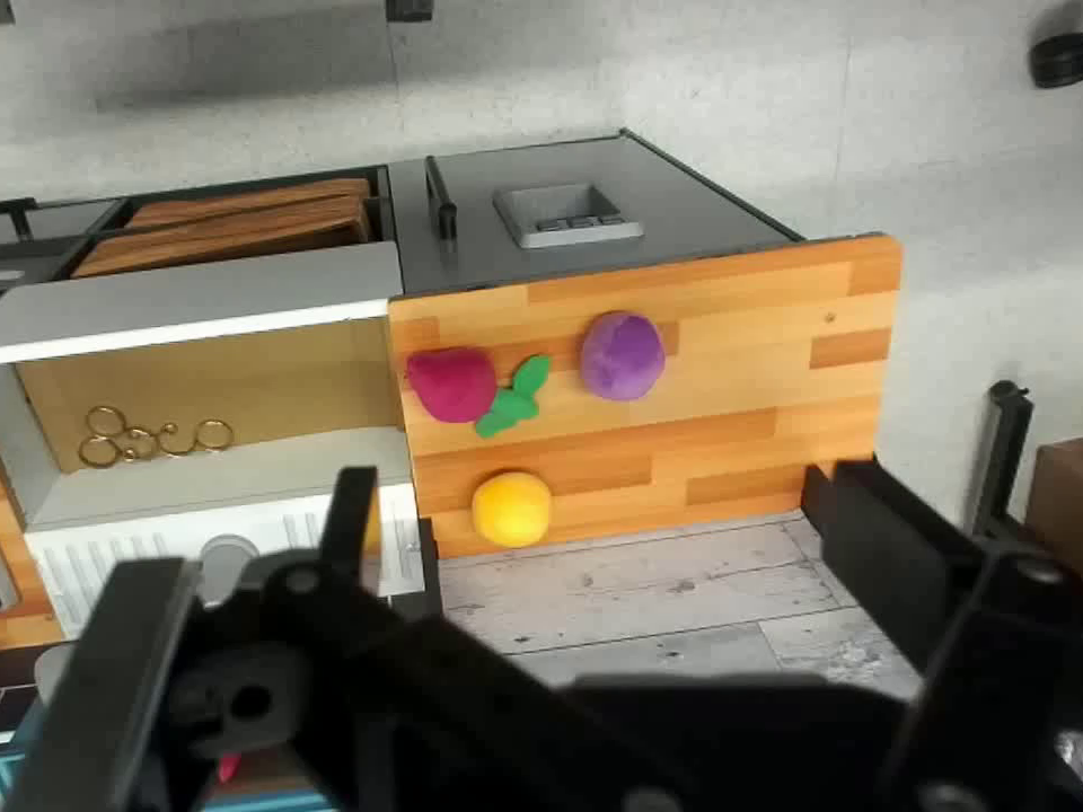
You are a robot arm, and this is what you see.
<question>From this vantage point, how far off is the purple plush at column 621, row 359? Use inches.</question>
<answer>24.6 inches</answer>
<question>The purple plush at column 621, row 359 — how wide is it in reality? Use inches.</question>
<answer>2.5 inches</answer>
